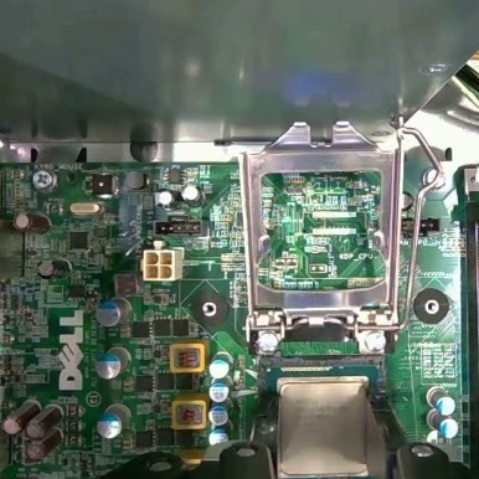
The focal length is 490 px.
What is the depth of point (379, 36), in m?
0.086
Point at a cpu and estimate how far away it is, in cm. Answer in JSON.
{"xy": [324, 425], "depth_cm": 15.8}
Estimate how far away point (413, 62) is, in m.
0.099
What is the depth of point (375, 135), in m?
0.169
